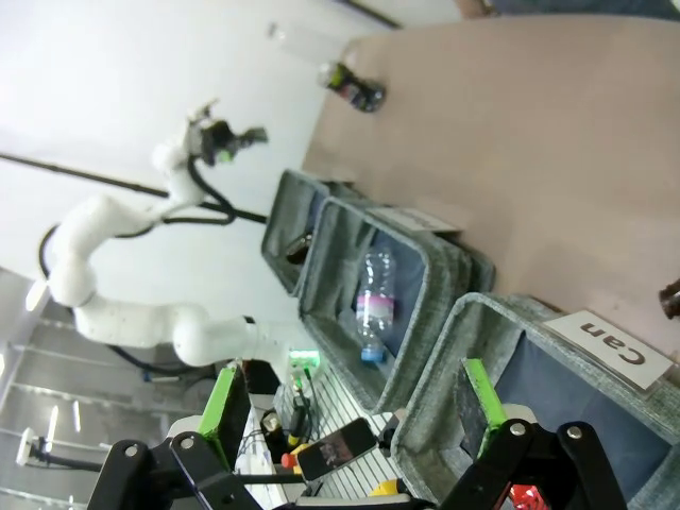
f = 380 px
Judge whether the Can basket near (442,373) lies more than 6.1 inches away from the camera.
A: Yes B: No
A: Yes
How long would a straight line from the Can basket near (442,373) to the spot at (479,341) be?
2 inches
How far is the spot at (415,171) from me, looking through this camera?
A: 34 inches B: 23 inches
B: 23 inches
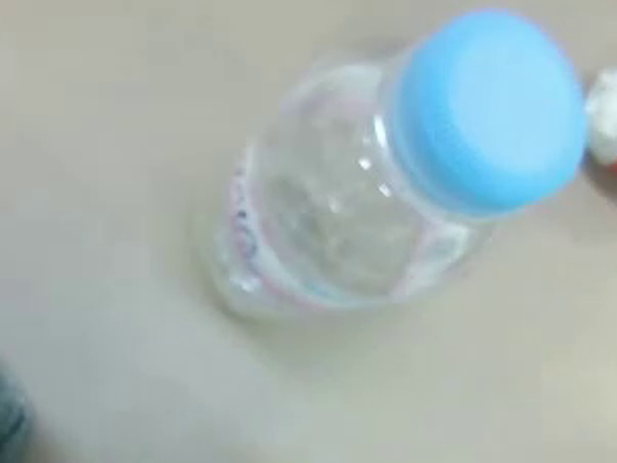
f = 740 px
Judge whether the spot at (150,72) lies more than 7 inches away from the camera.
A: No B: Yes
B: Yes
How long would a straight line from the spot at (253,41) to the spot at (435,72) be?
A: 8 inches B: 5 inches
A: 8 inches
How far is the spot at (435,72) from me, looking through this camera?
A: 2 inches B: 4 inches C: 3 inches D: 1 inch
B: 4 inches
